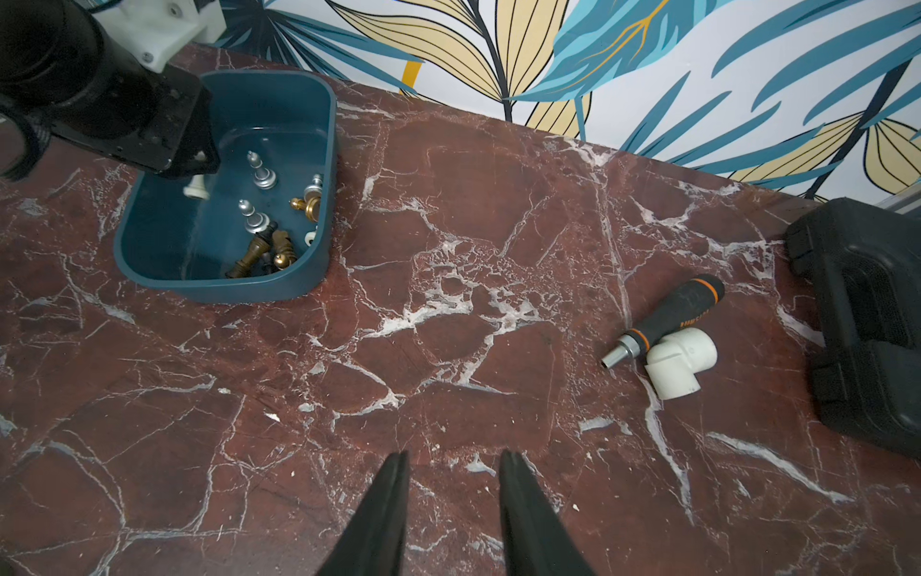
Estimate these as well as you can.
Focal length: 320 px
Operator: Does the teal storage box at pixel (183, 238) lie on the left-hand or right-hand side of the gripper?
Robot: left
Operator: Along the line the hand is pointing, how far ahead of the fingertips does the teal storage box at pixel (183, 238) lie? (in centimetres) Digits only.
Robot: 24.6
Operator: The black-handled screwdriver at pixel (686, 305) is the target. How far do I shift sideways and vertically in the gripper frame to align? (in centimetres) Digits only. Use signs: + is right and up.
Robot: (23.2, -7.4)
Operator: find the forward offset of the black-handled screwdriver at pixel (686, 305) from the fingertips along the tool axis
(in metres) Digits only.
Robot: 0.219
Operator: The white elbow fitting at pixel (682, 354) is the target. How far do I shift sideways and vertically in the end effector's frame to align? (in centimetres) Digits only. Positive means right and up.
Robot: (21.0, -9.9)
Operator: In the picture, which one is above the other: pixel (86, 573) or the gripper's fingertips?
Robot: the gripper's fingertips
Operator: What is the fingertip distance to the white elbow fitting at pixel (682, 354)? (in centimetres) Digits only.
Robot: 29.3
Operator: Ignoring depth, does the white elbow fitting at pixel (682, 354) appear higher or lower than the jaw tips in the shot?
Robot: higher
